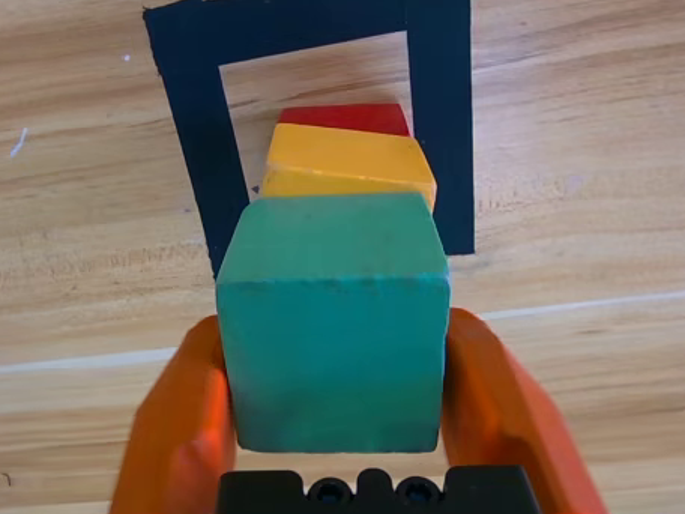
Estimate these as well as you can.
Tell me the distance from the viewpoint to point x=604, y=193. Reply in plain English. From the lens, point x=604, y=193 is about 22.1 cm away.
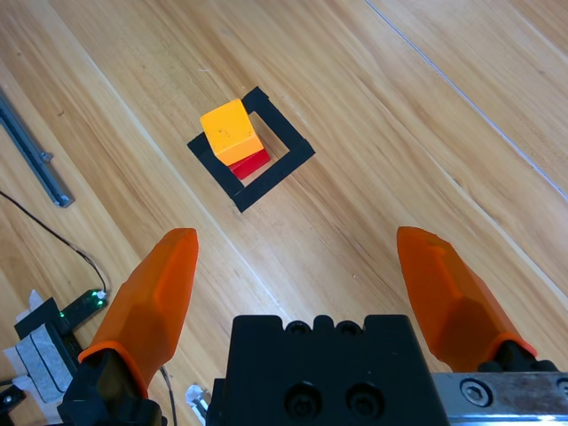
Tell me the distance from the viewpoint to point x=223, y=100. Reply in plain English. From the lens, point x=223, y=100 is about 39.2 cm away.
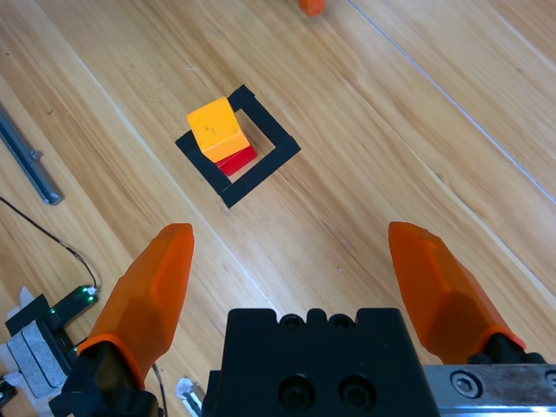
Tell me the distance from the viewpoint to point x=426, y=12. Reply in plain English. From the lens, point x=426, y=12 is about 37.3 cm away.
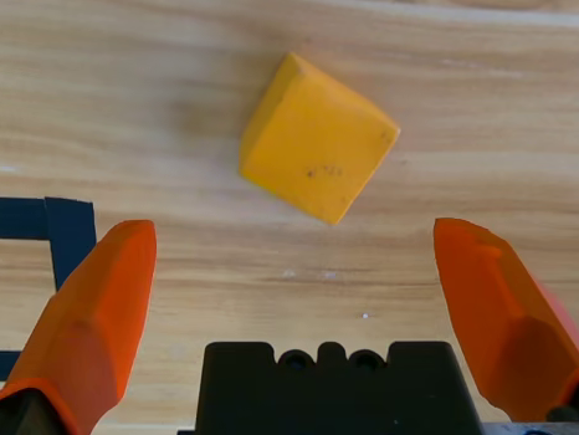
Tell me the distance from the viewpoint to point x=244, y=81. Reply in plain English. From the lens, point x=244, y=81 is about 18.4 cm away.
